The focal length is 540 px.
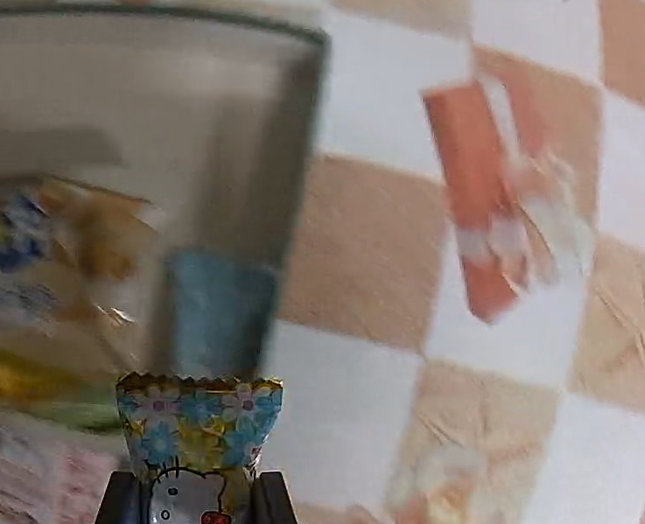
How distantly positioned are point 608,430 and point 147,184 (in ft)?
0.68

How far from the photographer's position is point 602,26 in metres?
0.21

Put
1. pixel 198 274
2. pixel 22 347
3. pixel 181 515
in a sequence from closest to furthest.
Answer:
1. pixel 181 515
2. pixel 22 347
3. pixel 198 274

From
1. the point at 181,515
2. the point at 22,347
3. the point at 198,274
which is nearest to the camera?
the point at 181,515

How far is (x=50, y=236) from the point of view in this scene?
153 millimetres

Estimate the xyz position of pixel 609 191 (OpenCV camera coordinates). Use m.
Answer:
(0.120, -0.033, 0.201)

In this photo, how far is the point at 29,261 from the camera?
0.15 meters

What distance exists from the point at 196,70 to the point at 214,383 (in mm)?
136

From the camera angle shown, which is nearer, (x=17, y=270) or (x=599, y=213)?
(x=17, y=270)

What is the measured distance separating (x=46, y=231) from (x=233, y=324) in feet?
0.23

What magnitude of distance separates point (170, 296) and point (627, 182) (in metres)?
0.19

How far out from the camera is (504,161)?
20.1cm

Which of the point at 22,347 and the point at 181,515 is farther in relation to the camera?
the point at 22,347

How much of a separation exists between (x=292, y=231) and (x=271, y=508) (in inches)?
4.45

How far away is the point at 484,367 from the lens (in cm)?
19.4

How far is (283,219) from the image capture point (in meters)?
0.19

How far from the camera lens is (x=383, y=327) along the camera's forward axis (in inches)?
7.65

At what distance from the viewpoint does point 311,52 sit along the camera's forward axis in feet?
0.59

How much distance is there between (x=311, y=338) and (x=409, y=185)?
67 mm

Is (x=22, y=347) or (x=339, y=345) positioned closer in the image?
(x=22, y=347)

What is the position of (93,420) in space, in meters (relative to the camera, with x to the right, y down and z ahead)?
(-0.072, 0.050, 0.155)

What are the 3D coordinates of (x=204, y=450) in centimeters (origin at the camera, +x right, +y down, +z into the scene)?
(-2.4, 4.0, 10.7)

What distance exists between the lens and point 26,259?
151 millimetres
